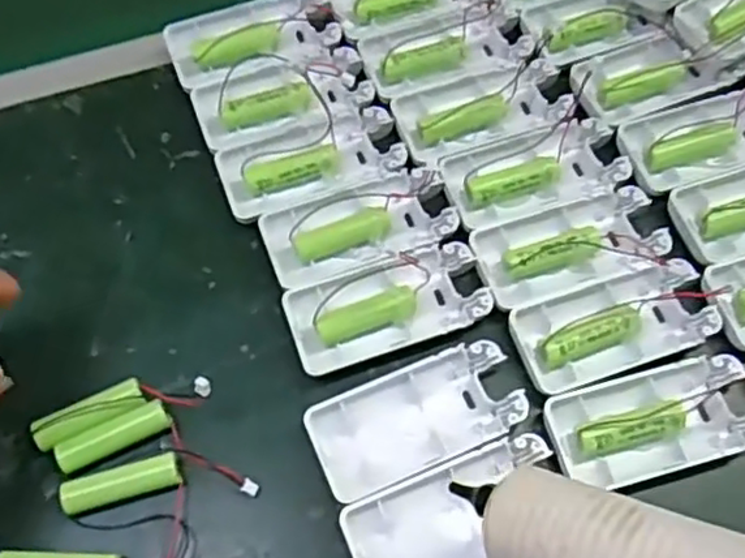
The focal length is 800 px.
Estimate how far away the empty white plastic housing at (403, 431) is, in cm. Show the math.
Edge pixels: (324, 474), (524, 389)
True span ≈ 9.8 cm
Span in the image = √((524 - 324)² + (474 - 389)²) = 217 px
Depth = focal length × true span / span in the image = 800 × 9.8 / 217 = 36.1 cm
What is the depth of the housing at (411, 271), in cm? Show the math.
Edge pixels: (297, 353), (490, 289)
True span ≈ 9.6 cm
Span in the image = √((490 - 297)² + (353 - 289)²) = 203 px
Depth = focal length × true span / span in the image = 800 × 9.6 / 203 = 37.8 cm
